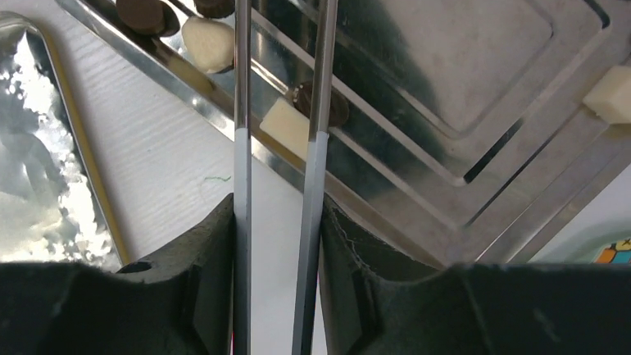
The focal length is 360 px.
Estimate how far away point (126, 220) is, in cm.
23.3
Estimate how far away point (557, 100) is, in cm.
21.7
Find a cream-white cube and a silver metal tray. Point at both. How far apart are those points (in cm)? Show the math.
Cream-white cube: pixel (608, 98), depth ~ 20.5 cm
Silver metal tray: pixel (473, 157), depth ~ 22.4 cm
Offset in the image plane ~ 7.7 cm
Depth offset = 22.4 - 20.5 = 1.9 cm
Straight-line distance = sqrt(offset in the image plane**2 + depth offset**2) = sqrt(7.7**2 + 1.9**2) = 7.9 cm
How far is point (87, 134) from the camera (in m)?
0.22
